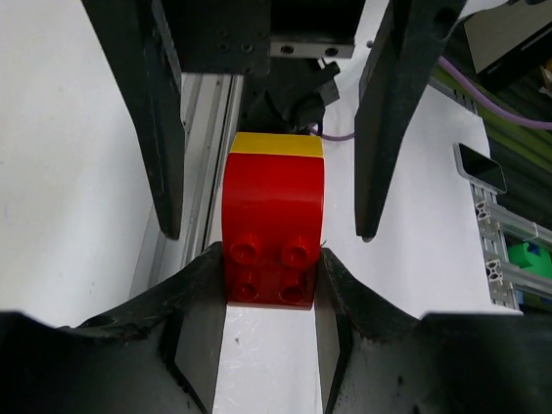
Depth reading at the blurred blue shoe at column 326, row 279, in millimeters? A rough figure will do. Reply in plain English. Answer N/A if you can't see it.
N/A
How far is it from the spot at pixel column 298, row 267 over to the spot at pixel column 141, row 251, in millimeters? A rough figure will do. Reply in plain English.
~292 mm
Judging by depth only, is the spot at pixel column 543, row 79 nearer to the viewer than the spot at pixel column 473, row 264? Reply YES or NO.
NO.
I'd like the distance from the camera to the red brick at column 271, row 219. In millimeters, please. A rough figure will do. Reply in plain English. Answer N/A if you can't see it.
The camera is 125 mm from the red brick at column 271, row 219.
